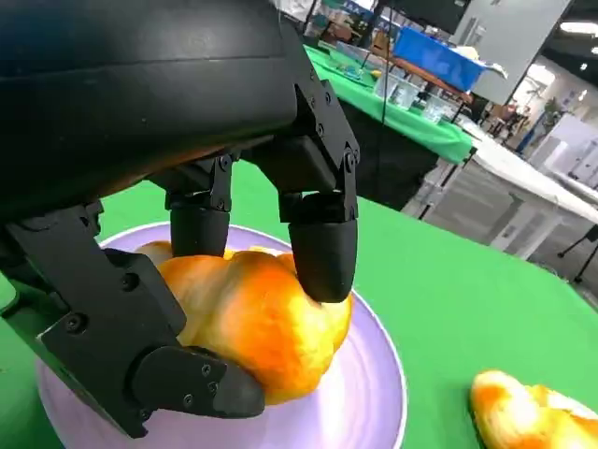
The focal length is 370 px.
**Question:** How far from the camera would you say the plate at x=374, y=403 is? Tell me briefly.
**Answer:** Depth: 21.2cm.

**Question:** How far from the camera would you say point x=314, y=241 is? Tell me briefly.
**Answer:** Depth: 13.0cm.

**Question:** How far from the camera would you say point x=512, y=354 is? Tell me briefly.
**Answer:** Depth: 33.8cm.

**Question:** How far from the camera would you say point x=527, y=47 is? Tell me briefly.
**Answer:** Depth: 111.0cm.

